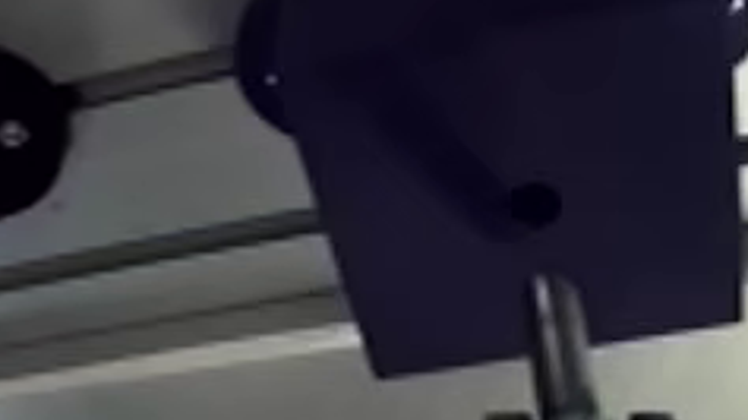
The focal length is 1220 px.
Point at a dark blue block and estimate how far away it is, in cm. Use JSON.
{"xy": [512, 96], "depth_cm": 19.6}
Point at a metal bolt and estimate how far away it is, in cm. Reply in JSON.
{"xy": [560, 361], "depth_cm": 18.8}
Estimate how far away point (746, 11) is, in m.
0.244
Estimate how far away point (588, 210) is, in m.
0.211
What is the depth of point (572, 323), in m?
0.195
